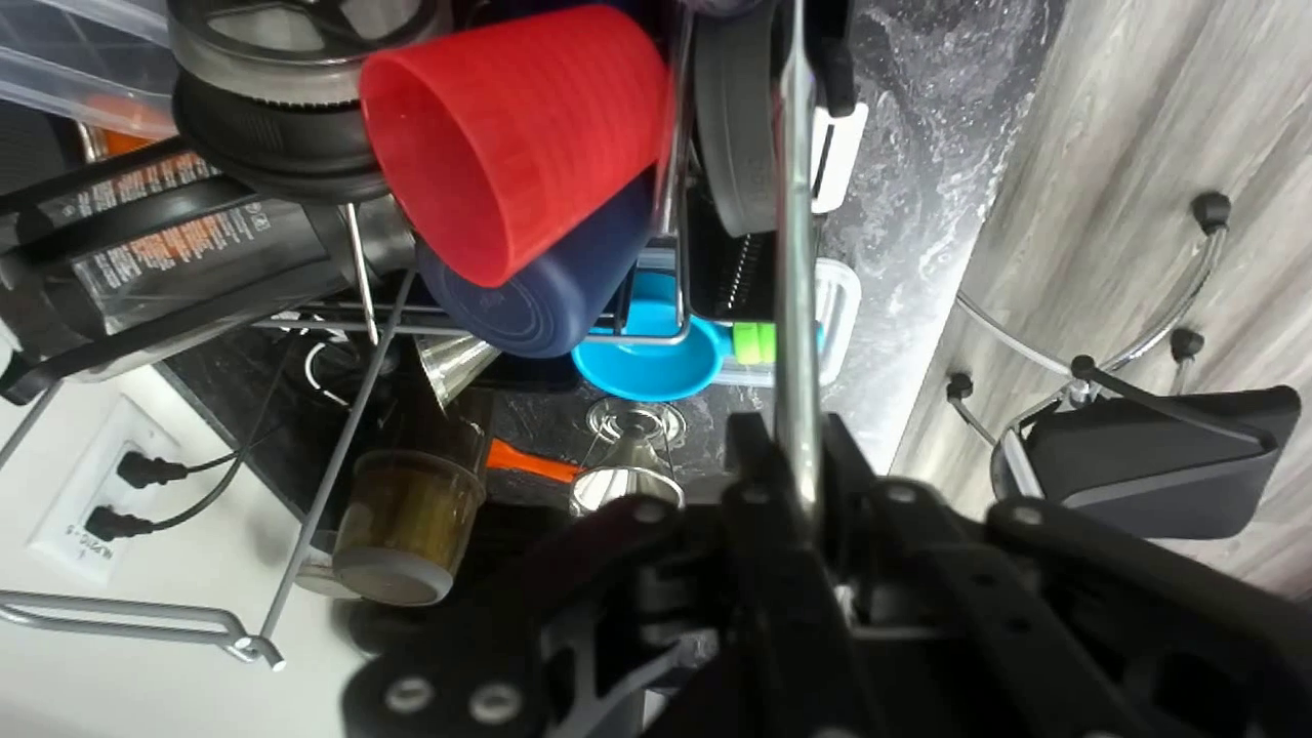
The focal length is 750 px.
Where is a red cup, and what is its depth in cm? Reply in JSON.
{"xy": [513, 106], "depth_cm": 21.7}
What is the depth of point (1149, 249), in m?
1.66
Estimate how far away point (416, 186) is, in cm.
26.6
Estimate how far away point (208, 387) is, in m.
0.65
